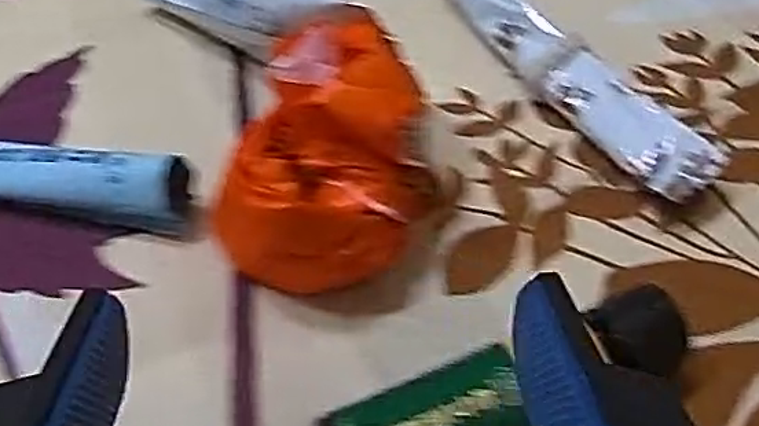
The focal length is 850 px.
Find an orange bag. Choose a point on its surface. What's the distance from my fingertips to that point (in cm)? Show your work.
Where the fingertips would meet: at (317, 314), depth ≈ 13.1 cm
Orange bag: at (325, 186), depth ≈ 16.9 cm
Ahead = object depth - fingertip depth = 16.9 - 13.1 = 3.8 cm
Right of the fingertips ≈ 0.1 cm
Down from the fingertips ≈ -1.6 cm
Total distance = √(ahead² + right² + down²) = √(3.8² + 0.1² + (-1.6)²) = 4.1 cm
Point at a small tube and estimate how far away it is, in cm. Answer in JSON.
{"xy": [142, 191], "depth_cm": 18.9}
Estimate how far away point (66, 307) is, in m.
0.18
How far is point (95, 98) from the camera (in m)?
0.24
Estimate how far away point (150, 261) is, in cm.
19.1
